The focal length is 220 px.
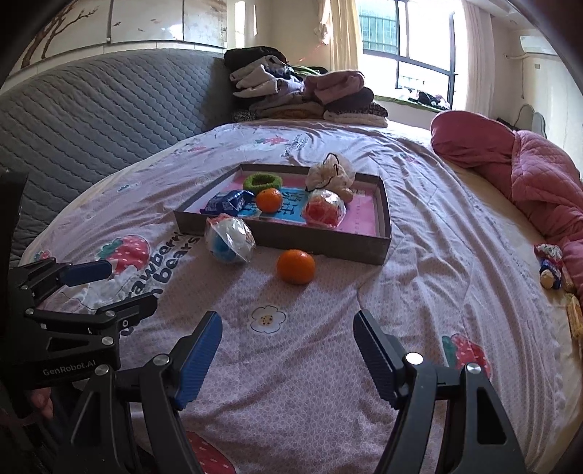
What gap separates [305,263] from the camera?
0.712 ft

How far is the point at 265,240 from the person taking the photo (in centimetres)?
27.8

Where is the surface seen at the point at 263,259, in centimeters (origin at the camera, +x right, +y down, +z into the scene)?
(-3.0, 0.5, 25.8)

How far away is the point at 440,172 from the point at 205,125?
3.890ft

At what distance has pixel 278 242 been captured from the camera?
27.2 cm

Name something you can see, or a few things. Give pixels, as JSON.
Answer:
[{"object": "small toy", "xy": [550, 268]}]

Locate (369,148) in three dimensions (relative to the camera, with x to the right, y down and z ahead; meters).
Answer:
(0.257, -0.343, 0.628)

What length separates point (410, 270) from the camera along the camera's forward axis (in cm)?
23.5

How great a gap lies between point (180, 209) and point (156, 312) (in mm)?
176

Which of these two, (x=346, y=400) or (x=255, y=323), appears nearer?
(x=346, y=400)

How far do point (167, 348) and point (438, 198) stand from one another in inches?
20.84

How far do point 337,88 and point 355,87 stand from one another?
10.2cm

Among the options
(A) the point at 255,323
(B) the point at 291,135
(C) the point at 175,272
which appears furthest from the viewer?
(B) the point at 291,135

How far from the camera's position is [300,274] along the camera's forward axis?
217mm

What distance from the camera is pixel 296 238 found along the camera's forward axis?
0.262 metres

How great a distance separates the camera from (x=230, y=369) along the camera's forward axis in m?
0.162

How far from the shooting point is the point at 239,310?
0.679 feet

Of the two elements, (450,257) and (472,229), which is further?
(472,229)
